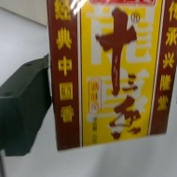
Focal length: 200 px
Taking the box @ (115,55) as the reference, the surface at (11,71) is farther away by 12.5 cm.
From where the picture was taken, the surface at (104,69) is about 8.0 cm away.
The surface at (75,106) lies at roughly 8.0 cm from the camera.
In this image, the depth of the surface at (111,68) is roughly 8.0 cm.
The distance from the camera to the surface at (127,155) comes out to 16.1 cm.
